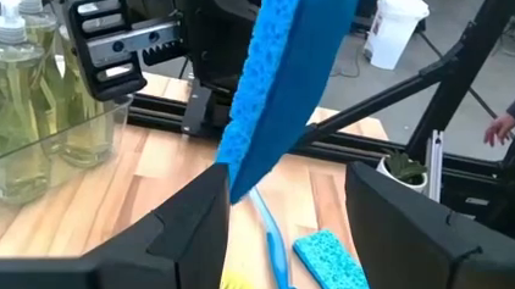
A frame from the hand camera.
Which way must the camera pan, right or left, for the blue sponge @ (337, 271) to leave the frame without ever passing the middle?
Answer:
left
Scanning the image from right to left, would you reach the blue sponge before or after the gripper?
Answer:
before
